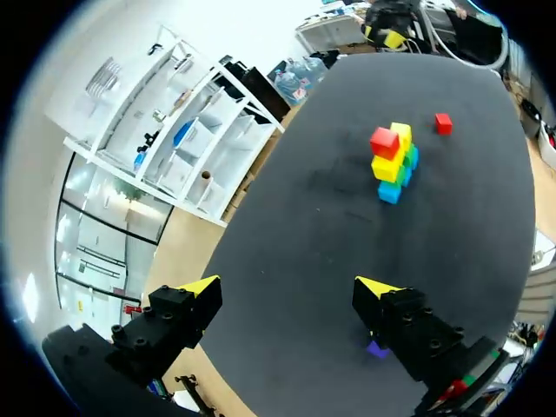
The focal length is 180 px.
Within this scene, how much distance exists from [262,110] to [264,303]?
1640 millimetres

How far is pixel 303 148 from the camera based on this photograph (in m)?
0.439

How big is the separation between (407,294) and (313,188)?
1.052 feet

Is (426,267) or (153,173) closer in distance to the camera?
(426,267)

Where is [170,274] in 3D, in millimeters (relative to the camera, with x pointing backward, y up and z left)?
(-2013, -847, 1563)

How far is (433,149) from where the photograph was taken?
0.248m

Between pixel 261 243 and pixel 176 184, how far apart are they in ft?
3.943

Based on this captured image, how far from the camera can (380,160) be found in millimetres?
216

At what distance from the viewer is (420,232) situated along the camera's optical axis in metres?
0.225

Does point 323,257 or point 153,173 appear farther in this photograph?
point 153,173

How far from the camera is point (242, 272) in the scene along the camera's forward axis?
15.44 inches

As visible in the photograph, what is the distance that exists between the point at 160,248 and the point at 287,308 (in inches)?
122.56

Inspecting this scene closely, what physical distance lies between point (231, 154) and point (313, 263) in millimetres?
1742

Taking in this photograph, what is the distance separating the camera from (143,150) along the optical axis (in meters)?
1.105

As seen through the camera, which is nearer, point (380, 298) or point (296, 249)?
point (380, 298)

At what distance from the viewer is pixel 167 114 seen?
128.6 cm

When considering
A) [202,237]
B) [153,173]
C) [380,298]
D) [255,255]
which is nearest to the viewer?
[380,298]

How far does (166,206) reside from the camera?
2.648 m

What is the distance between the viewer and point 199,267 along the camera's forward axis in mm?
1707

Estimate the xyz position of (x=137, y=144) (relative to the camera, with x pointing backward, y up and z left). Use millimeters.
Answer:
(-1198, 631, 1385)

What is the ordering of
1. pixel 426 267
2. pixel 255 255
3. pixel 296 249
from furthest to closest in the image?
pixel 255 255
pixel 296 249
pixel 426 267

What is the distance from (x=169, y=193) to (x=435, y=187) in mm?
1606

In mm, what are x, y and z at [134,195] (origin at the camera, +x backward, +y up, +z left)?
(-2166, 262, 2426)
